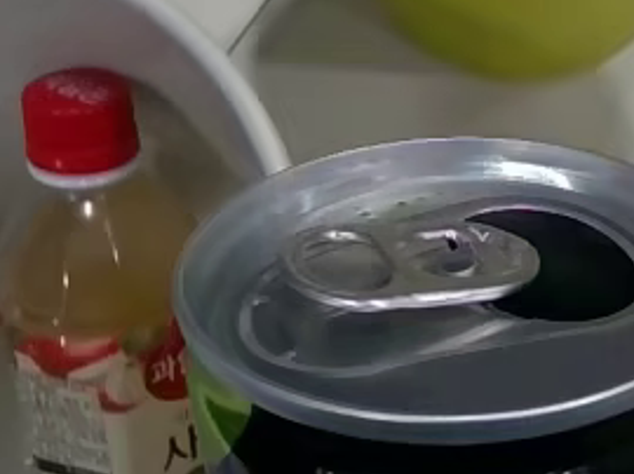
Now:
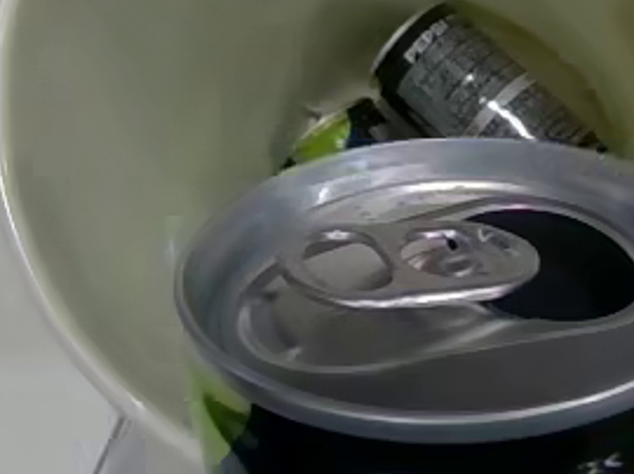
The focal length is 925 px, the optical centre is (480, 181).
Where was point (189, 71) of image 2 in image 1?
out of view
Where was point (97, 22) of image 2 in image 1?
out of view
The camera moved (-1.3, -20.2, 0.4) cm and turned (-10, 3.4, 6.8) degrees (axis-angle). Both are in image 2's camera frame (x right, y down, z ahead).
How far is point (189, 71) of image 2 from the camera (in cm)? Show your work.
Same point in image 1: out of view, so can't triangulate
Depth ≈ 31.7 cm
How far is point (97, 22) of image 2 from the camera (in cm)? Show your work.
Same point in image 1: out of view, so can't triangulate
Depth ≈ 25.3 cm
